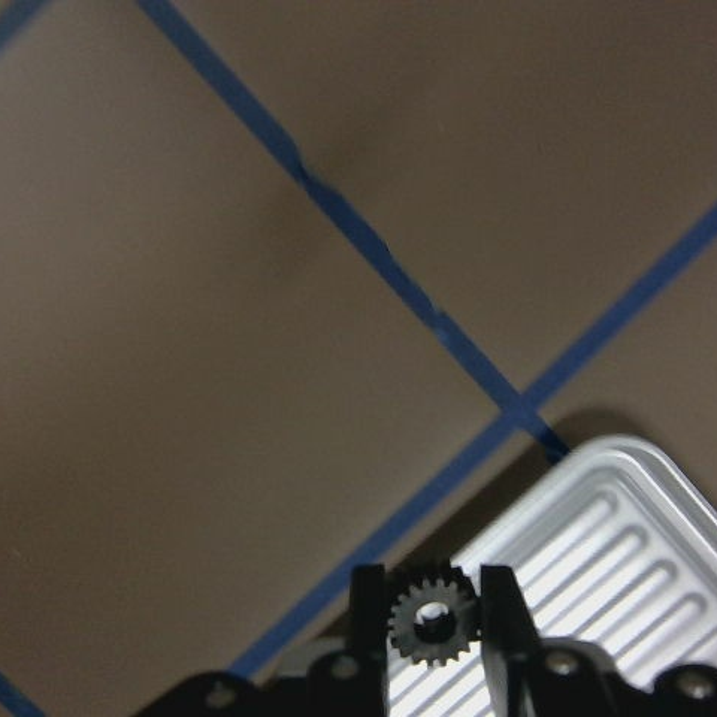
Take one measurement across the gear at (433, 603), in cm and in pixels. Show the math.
Real size ≈ 2.1 cm
Opposite edges: (433, 563), (433, 663)
Apparent size = 663 - 563 = 100 px
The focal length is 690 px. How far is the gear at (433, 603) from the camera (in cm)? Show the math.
Distance = focal length · real size / apparent size = 690 · 2.1 / 100 = 14.5 cm
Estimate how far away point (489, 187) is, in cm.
27.8
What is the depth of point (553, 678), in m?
0.11
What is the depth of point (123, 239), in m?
0.28
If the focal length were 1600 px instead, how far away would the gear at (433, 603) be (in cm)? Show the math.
Distance = focal length · real size / apparent size = 1600 · 2.1 / 100 = 33.6 cm
